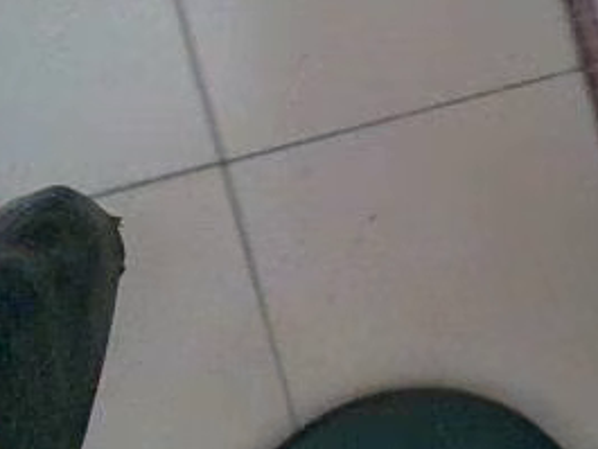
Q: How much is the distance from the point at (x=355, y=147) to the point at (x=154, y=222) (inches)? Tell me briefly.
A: It's about 6.6 inches.
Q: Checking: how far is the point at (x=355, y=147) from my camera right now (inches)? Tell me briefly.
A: Around 28.0 inches.
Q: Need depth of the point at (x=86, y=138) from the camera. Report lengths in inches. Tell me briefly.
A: Close to 26.3 inches.
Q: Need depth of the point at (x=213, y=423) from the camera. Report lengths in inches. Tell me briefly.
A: Depth: 27.4 inches.
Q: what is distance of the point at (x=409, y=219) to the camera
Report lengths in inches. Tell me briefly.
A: It's 28.5 inches away.
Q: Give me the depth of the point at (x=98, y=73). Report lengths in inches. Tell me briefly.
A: Its depth is about 26.2 inches.
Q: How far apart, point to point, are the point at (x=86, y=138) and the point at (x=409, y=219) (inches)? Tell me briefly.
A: Roughly 10.2 inches.
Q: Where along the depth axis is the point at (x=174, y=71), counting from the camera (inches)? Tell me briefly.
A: 26.7 inches from the camera.
